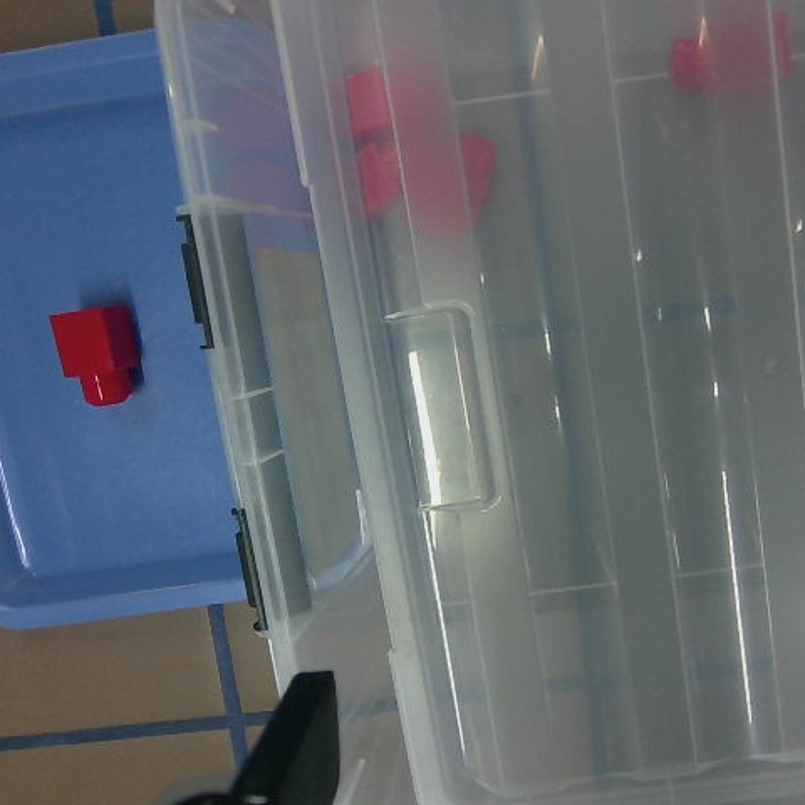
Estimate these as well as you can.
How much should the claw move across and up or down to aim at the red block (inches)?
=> 9.9 inches to the left, 2.3 inches up
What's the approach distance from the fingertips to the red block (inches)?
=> 11.4 inches
